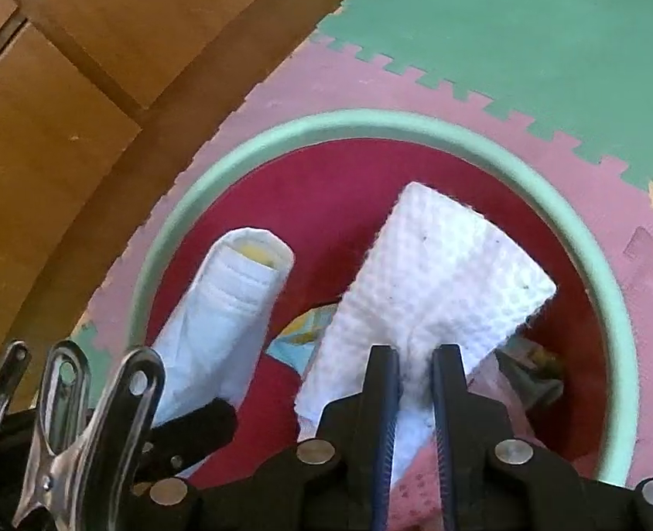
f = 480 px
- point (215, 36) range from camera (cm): 55.2
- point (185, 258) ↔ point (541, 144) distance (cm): 37.8
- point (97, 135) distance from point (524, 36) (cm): 54.4
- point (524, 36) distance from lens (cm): 51.0
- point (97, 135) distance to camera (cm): 51.8
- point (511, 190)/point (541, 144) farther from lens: point (541, 144)
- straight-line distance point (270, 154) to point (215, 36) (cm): 41.1
